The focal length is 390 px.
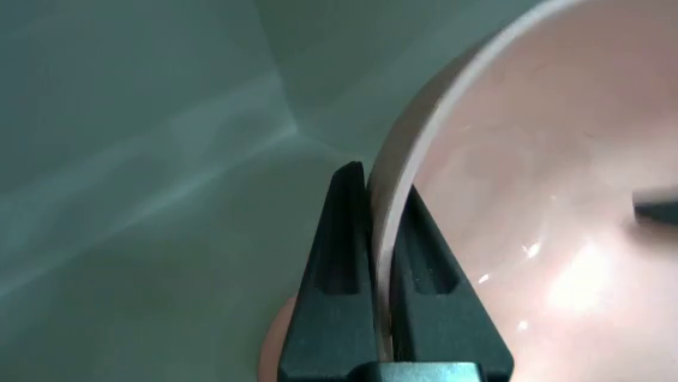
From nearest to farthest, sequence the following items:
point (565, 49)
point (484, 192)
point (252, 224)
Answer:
point (565, 49), point (484, 192), point (252, 224)

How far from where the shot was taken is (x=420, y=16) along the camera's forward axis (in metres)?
0.355

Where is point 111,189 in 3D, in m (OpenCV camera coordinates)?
(-0.268, -0.002, 0.462)

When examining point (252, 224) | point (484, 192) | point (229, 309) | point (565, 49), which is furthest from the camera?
point (252, 224)

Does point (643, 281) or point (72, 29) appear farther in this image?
point (72, 29)

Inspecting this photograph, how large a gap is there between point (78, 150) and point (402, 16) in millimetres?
396

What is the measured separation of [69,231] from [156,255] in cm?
11.8

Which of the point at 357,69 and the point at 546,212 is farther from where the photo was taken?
the point at 357,69

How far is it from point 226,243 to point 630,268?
409 mm

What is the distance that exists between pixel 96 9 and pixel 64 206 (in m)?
0.229

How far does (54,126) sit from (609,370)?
0.527m

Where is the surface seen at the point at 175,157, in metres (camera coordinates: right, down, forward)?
(-0.193, -0.039, 0.467)

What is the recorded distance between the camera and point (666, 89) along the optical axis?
0.440 feet

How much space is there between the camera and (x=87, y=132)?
1.508ft

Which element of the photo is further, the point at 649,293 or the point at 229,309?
the point at 229,309

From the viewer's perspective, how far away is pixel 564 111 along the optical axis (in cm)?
14.6

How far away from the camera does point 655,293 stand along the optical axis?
15.6cm

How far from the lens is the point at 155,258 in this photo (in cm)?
47.4

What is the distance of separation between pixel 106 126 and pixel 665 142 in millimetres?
518

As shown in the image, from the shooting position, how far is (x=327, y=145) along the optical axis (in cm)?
57.7

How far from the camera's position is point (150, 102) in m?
0.480

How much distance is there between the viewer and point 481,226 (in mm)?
156

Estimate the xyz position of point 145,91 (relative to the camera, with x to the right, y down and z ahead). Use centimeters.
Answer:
(-23.1, -11.8, 47.2)
